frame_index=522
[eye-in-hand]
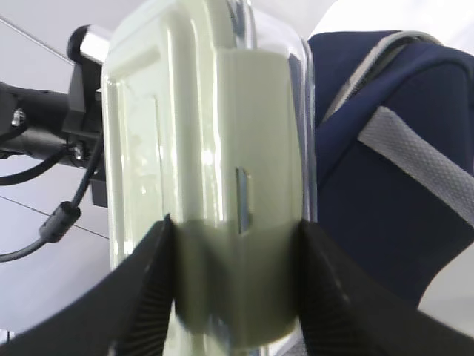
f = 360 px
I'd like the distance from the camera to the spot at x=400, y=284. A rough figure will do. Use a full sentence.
Seen from the camera, the spot at x=400, y=284 lies at a depth of 20 centimetres.
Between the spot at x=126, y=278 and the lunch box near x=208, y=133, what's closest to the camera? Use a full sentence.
Weighing the spot at x=126, y=278 against the lunch box near x=208, y=133 for camera distance, the nearer is the spot at x=126, y=278.
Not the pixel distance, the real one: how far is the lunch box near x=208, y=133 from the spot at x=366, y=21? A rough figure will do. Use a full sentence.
The actual distance between the lunch box near x=208, y=133 and the spot at x=366, y=21 is close to 59 centimetres.
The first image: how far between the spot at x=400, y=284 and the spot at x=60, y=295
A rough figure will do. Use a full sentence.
A string stretched from the spot at x=400, y=284 to the spot at x=60, y=295 would measure 160 centimetres.
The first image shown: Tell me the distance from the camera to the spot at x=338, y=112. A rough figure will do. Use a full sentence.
Along the camera's viewing axis, the spot at x=338, y=112 is 19 centimetres out.
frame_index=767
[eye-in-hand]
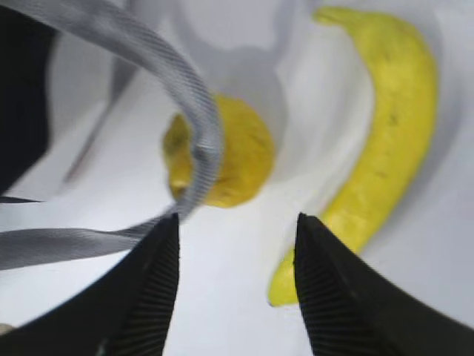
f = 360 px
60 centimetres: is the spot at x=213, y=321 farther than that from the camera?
No
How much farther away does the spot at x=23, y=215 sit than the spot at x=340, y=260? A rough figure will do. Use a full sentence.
The spot at x=23, y=215 is farther from the camera than the spot at x=340, y=260 by 37 centimetres.
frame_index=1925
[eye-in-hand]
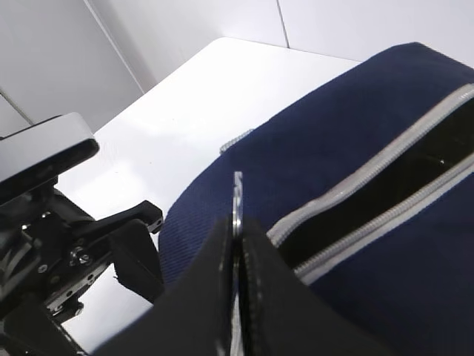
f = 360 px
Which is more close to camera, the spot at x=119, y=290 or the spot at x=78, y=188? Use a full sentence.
Checking the spot at x=119, y=290 against the spot at x=78, y=188, the one with less depth is the spot at x=119, y=290.
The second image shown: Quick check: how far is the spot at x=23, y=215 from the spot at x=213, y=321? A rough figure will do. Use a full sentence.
Measured point to point, the spot at x=23, y=215 and the spot at x=213, y=321 are 29 centimetres apart.
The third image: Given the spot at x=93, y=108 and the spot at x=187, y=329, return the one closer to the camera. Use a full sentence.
Checking the spot at x=93, y=108 against the spot at x=187, y=329, the one with less depth is the spot at x=187, y=329.
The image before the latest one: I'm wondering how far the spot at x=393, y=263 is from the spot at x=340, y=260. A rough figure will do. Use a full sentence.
The distance separating the spot at x=340, y=260 and the spot at x=393, y=263 is roughly 21 centimetres.
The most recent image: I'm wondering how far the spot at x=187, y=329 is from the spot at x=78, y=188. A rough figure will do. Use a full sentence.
Taking depth into account, the spot at x=78, y=188 and the spot at x=187, y=329 are 64 centimetres apart.
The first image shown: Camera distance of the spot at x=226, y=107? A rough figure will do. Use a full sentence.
Relative to the camera, the spot at x=226, y=107 sits at a depth of 10 centimetres.
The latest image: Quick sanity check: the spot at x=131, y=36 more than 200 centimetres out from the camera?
No
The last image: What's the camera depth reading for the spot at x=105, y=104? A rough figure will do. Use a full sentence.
The distance from the camera to the spot at x=105, y=104 comes out to 147 centimetres.
